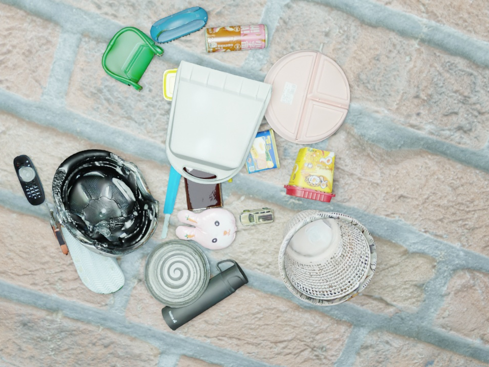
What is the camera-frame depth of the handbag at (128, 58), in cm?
112.5
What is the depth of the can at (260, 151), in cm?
118.0
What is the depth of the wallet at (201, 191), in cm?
121.9
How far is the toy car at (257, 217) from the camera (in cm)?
122.9
